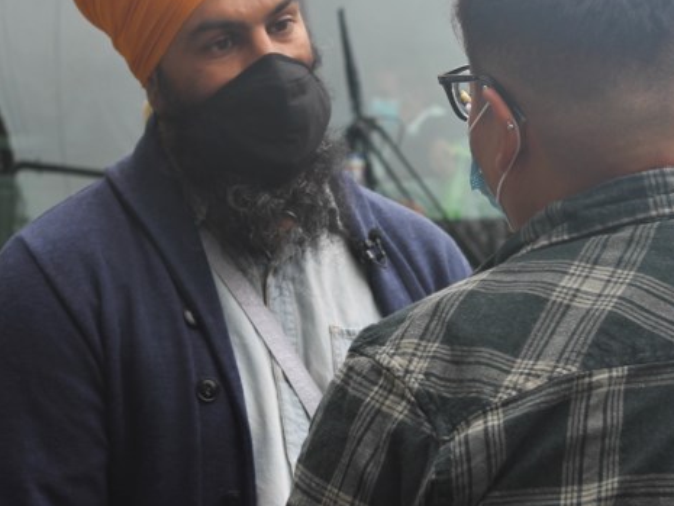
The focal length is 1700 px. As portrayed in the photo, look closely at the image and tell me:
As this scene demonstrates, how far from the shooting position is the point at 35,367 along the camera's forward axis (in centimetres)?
231

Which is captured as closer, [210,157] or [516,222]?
[516,222]

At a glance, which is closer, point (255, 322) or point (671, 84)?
point (671, 84)

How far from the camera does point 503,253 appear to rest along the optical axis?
1.67m

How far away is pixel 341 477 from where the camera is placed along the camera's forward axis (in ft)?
5.13

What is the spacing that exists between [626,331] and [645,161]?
19 centimetres

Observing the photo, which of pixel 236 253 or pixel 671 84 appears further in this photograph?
pixel 236 253

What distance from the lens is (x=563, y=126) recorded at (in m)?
1.63

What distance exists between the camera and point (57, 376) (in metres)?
2.30

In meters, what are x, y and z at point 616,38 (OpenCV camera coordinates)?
(0.26, -0.20, 1.59)

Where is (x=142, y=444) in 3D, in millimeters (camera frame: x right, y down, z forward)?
(-265, 261, 2306)

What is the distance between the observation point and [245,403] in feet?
7.77

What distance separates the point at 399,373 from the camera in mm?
1557

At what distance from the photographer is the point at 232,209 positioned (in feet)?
8.35

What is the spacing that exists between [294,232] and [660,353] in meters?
1.11

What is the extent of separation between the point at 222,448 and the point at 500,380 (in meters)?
0.87

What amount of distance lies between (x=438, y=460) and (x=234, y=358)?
88 centimetres

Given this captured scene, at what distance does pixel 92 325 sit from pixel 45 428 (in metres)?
0.15

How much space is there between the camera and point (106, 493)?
2.32 metres

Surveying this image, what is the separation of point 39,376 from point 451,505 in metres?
0.94

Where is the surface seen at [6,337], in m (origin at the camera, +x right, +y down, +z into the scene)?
(-0.46, 0.12, 2.34)
